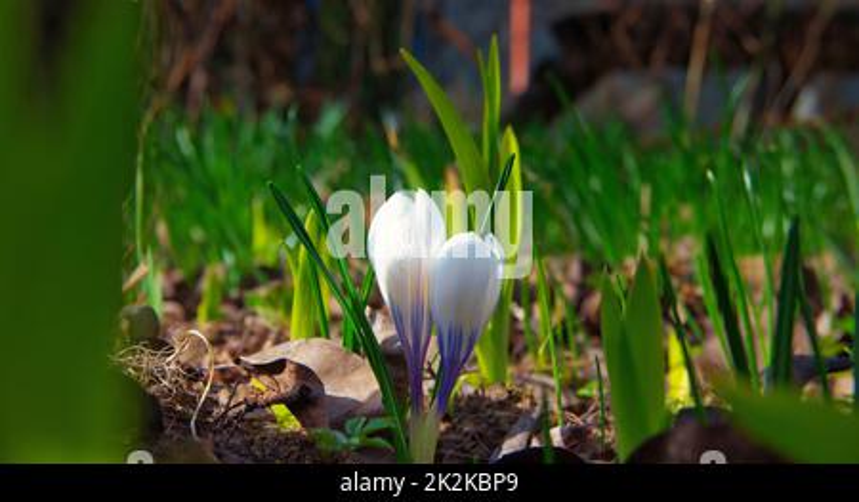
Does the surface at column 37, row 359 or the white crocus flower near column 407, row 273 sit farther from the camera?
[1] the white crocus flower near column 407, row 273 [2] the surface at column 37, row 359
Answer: 1
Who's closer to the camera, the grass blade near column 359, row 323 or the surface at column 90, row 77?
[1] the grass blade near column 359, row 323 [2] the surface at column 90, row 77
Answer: 2
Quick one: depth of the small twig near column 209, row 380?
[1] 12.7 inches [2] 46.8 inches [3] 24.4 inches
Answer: 3
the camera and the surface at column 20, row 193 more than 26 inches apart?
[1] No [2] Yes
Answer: 1
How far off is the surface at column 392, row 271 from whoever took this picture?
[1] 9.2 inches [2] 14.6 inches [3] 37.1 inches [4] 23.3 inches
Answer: 4
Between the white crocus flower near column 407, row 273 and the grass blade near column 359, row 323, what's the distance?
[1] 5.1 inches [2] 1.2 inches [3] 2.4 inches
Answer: 2
